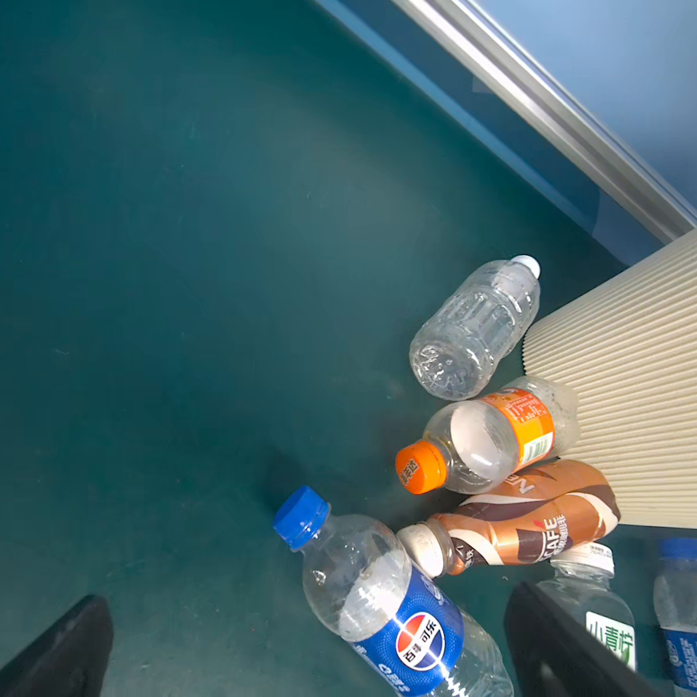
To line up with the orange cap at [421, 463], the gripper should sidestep right.
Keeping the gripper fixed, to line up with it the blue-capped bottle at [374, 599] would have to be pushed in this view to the left.
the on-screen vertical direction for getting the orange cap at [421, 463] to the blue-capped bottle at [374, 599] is down
